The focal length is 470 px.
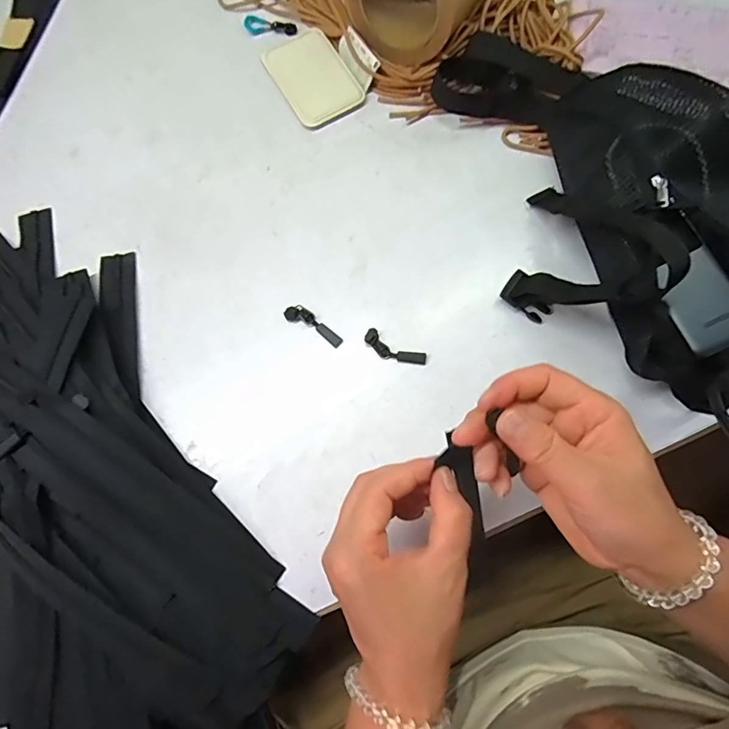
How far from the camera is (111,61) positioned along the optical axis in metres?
0.483

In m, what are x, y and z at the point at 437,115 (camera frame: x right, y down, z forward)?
(0.069, -0.237, 0.447)

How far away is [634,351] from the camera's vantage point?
35.4 cm

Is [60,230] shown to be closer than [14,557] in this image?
No

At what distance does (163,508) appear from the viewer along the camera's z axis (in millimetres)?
336

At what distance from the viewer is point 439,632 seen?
0.243 meters

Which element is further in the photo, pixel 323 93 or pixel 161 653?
pixel 323 93

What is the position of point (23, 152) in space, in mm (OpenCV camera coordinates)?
(-333, -207, 458)

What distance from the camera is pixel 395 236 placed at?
1.366 ft

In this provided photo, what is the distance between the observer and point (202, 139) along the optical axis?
44.9 cm

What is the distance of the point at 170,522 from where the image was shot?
336 millimetres

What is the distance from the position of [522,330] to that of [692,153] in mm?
203

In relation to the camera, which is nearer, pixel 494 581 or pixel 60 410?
pixel 60 410

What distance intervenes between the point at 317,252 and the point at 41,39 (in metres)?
0.384

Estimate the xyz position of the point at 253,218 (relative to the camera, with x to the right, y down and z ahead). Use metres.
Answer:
(-0.101, -0.133, 0.427)

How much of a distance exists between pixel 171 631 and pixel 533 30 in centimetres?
59.0

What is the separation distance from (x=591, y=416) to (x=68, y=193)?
48.4 centimetres

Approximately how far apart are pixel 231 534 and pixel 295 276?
0.217 metres

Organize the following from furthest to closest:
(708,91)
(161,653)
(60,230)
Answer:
(60,230) → (708,91) → (161,653)

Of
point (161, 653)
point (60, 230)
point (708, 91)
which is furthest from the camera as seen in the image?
point (60, 230)

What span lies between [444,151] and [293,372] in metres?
0.250

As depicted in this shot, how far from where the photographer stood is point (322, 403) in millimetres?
385

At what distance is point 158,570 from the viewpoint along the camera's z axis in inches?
13.05
